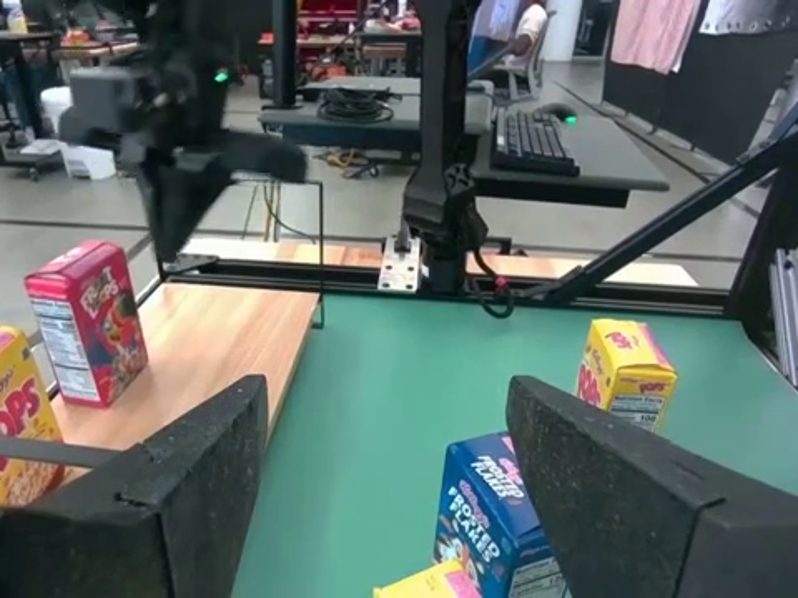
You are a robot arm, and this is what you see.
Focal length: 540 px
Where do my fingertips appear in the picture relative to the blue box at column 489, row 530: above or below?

The fingertips appear above the blue box at column 489, row 530 in the picture.

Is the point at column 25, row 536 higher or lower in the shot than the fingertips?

The point at column 25, row 536 is lower in the shot.

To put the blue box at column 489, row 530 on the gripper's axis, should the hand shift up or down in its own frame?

It's down.

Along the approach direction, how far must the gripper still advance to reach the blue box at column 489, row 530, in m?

Something like 0.128 meters.

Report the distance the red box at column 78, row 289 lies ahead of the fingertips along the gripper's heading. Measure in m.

Roughly 0.291 meters ahead of the tips.

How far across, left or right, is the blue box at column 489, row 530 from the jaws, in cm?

Around 6.8 centimeters right.

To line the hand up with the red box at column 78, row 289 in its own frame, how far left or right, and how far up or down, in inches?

Move the gripper 8.3 inches left and 2.9 inches down.

